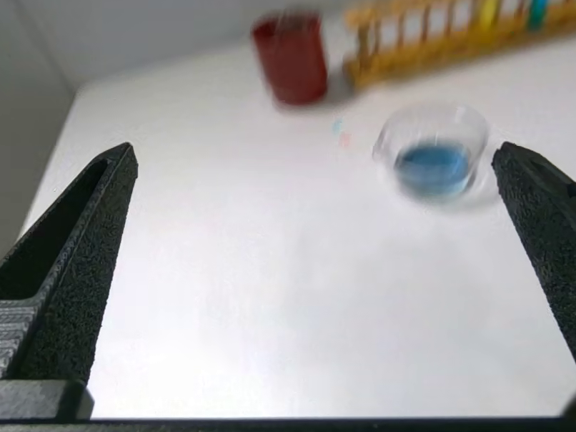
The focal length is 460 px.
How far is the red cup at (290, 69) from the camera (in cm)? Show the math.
Actual span ≈ 10.7 cm
Endpoints: (284, 12), (295, 104)
Span in the image = sqrt((295 - 284)^2 + (104 - 12)^2) = 93 px
Distance = focal length * actual span / span in the image = 460 * 10.7 / 93 = 52.9 cm
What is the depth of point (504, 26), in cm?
52.1
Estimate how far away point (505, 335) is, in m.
0.290
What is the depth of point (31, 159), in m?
0.849
